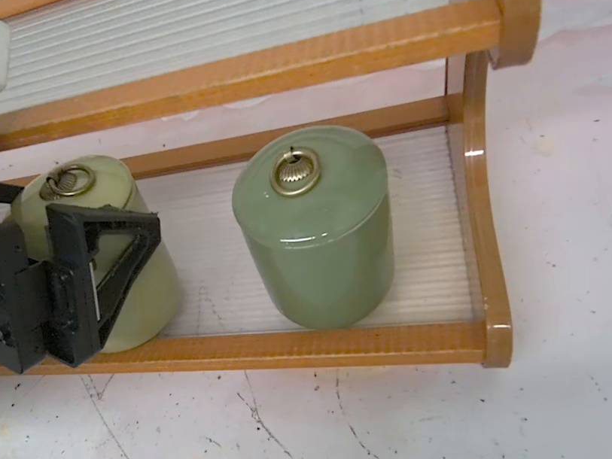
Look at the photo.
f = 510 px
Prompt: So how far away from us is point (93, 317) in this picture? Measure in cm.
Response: 21.1cm.

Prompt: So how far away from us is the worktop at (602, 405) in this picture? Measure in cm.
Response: 25.8cm.

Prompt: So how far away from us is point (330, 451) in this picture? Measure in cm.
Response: 26.3cm.

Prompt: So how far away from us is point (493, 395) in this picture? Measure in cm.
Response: 26.8cm.

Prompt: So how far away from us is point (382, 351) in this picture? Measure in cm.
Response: 26.5cm.

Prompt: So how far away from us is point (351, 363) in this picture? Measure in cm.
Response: 26.9cm.

